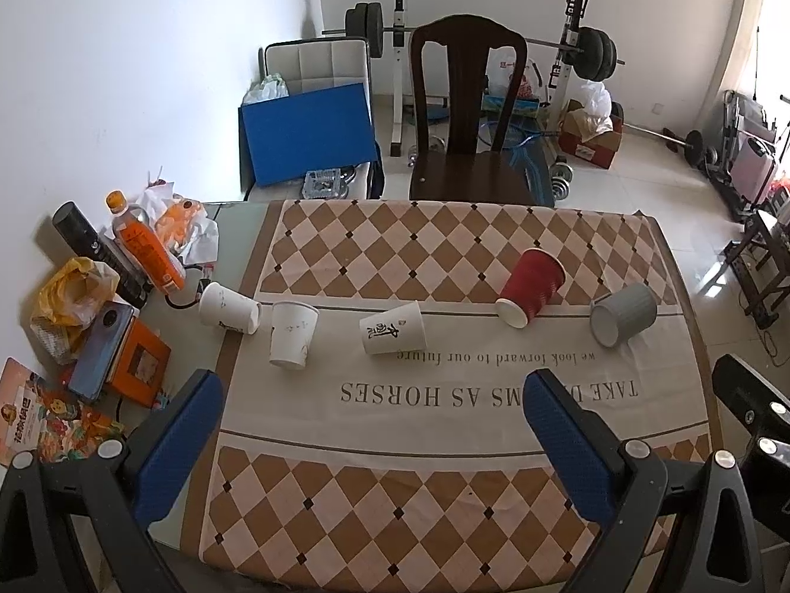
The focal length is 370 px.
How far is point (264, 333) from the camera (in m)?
0.573
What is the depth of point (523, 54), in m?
1.053
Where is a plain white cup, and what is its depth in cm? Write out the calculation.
Pixel: (228, 308)
Endpoints: (225, 328), (235, 291)
Apparent size = sqrt((235 - 225)^2 + (328 - 291)^2) = 38 px
Real size: about 6.0 cm
Distance = focal length * real size / apparent size = 370 * 6.0 / 38 = 58.4 cm
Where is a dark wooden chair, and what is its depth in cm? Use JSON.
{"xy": [466, 112], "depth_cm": 123.7}
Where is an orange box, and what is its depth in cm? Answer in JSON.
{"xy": [123, 358], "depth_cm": 43.1}
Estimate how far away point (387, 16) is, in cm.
179.4
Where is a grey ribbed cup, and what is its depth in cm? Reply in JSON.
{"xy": [623, 314], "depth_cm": 46.5}
